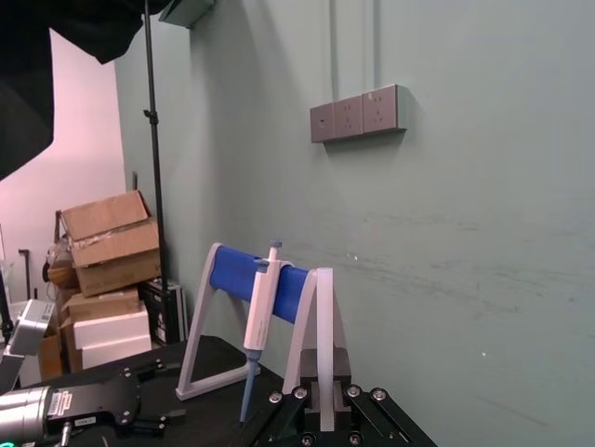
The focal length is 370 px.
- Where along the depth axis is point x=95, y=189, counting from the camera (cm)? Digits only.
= 238.0
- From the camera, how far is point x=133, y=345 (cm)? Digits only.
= 167.4
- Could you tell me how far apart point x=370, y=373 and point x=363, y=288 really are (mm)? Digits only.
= 213
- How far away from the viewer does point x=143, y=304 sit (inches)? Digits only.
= 71.1
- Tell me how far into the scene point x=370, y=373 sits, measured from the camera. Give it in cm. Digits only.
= 89.7
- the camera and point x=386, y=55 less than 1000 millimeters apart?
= yes
